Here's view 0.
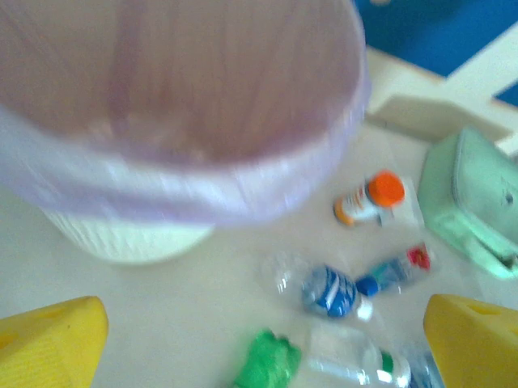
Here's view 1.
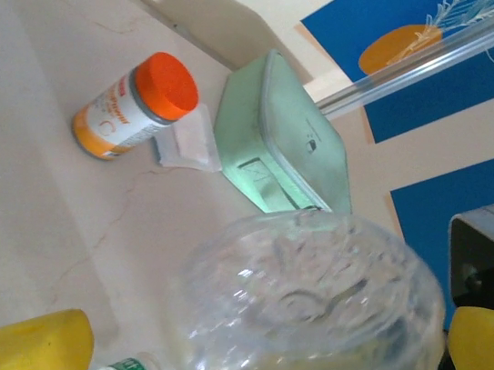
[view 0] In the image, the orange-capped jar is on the right.
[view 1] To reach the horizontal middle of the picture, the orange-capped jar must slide right.
